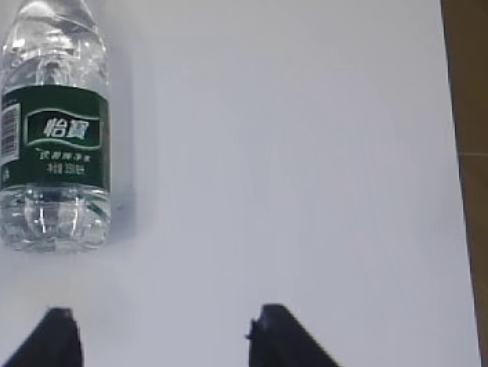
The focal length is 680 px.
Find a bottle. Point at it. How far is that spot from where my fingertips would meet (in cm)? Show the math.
Where the fingertips would meet: at (163, 327), depth: about 12.1 cm
Bottle: at (54, 209), depth: about 35.0 cm
Ahead = object depth - fingertip depth = 35.0 - 12.1 = 22.9 cm
Right of the fingertips: about -5.9 cm
Down from the fingertips: about -1.3 cm
Distance = sqrt(ahead^2 + right^2 + down^2) = sqrt(22.9^2 + (-5.9)^2 + (-1.3)^2) = 23.7 cm
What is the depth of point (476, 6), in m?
1.313
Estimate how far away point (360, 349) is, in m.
0.414
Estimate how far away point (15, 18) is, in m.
0.398
